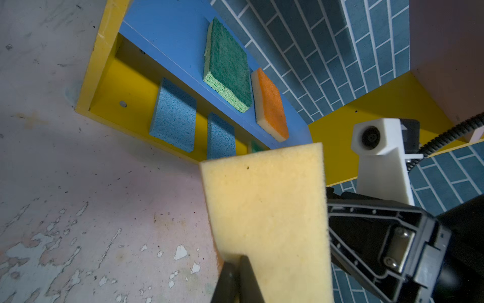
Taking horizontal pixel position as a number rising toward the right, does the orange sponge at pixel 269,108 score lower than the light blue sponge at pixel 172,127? no
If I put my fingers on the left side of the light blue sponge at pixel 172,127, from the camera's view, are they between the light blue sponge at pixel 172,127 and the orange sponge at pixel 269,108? no
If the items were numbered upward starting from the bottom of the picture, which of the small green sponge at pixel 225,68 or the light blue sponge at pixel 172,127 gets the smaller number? the light blue sponge
